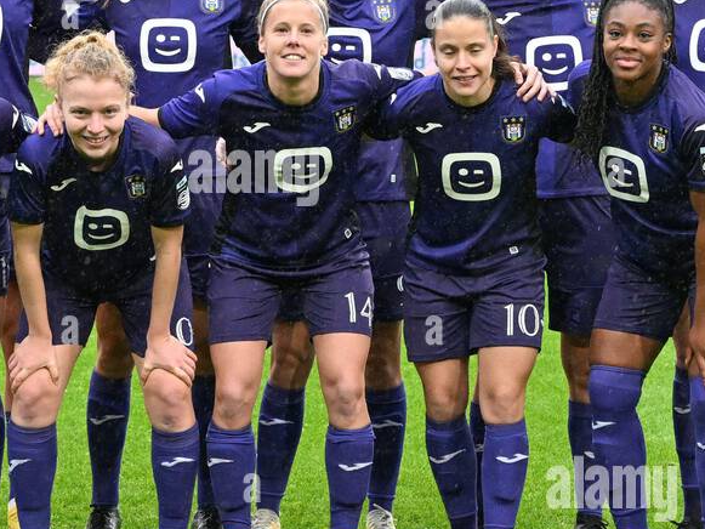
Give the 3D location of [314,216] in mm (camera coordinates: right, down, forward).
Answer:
(-113, -144, 5156)

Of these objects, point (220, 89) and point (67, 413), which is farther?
point (67, 413)

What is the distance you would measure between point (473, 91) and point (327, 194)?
1.76 feet

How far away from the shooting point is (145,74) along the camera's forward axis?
18.1 feet

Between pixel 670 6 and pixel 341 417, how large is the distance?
1.53 metres

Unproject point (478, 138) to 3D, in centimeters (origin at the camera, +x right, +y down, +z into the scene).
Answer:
(38, -38, 515)

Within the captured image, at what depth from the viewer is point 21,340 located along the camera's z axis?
522 centimetres

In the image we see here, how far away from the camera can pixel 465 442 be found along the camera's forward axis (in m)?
5.24

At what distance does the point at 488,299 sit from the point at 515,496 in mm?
591

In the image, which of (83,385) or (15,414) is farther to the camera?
(83,385)

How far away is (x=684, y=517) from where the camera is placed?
218 inches

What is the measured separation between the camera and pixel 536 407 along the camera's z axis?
741 cm

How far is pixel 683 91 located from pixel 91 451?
2159 mm

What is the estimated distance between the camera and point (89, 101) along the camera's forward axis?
489 centimetres

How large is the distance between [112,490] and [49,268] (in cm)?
80

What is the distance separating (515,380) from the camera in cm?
513

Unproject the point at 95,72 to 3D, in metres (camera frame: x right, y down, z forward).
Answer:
(-0.74, -0.56, 4.90)

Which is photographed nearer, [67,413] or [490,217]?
[490,217]

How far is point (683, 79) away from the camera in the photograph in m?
5.00

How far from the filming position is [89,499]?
6.00 meters

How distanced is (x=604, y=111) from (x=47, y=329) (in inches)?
68.9
